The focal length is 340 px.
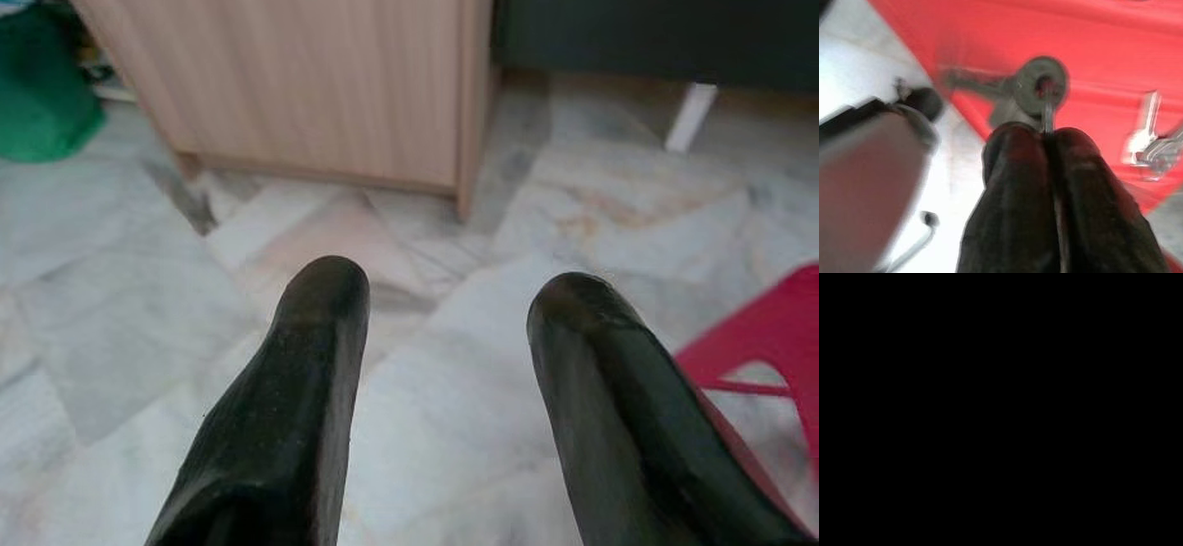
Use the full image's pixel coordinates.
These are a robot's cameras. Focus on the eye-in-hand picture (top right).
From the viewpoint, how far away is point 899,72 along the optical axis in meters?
0.620

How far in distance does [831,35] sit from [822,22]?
24 mm

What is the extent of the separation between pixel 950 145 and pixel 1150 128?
478 mm

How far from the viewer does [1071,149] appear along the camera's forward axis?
3.06 inches

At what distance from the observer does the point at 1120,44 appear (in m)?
0.205

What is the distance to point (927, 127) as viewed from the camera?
372 mm

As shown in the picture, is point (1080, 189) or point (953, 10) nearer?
point (1080, 189)

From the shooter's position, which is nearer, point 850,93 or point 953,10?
point 953,10

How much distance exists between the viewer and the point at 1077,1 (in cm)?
19.8

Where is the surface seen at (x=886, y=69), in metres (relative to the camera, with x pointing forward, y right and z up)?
(0.618, -0.204, 0.120)

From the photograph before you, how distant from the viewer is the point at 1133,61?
0.208 metres

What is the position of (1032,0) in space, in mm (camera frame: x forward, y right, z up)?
(196, 19, 80)

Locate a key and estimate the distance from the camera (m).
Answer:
(1009,83), 0.115 m

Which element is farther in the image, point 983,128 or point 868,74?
point 868,74

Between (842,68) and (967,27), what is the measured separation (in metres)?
0.494

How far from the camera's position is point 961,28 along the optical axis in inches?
7.77

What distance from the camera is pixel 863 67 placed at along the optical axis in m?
0.617

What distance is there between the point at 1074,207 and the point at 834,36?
0.645m
